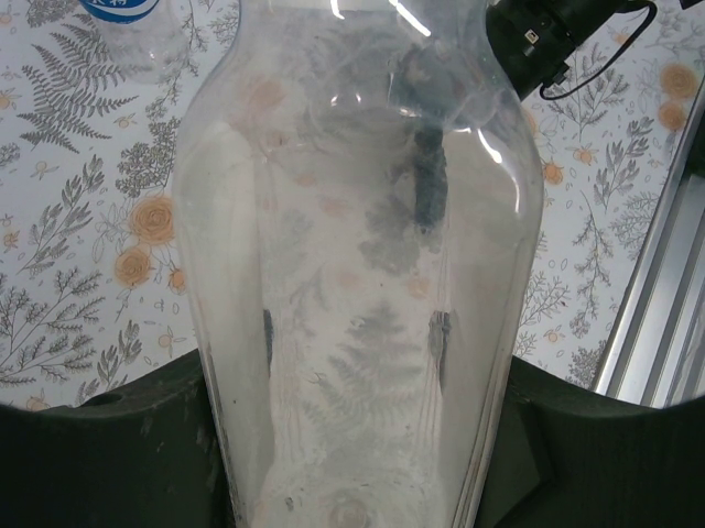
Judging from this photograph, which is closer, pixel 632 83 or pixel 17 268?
pixel 17 268

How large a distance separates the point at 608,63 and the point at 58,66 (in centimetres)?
50.2

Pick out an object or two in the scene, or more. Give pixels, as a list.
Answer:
- clear bottle (353, 220)

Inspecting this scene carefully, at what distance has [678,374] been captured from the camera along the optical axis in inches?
14.19

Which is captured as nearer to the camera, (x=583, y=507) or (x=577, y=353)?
(x=583, y=507)

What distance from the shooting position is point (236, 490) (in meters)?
0.10

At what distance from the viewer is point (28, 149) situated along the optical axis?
1.155ft

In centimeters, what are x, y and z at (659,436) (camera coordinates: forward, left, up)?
(4.0, -2.9, -1.6)

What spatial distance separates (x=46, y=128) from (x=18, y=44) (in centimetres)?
8.4

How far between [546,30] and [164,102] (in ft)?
0.98

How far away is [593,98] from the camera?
16.08 inches

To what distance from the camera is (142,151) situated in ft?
1.18

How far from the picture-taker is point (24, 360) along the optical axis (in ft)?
1.05

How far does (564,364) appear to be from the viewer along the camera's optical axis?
35.3 centimetres

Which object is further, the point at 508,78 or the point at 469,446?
the point at 508,78

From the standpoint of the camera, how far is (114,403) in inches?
2.83

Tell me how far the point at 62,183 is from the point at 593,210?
455 millimetres

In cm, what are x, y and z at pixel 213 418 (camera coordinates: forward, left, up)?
(8.8, 2.8, -3.1)
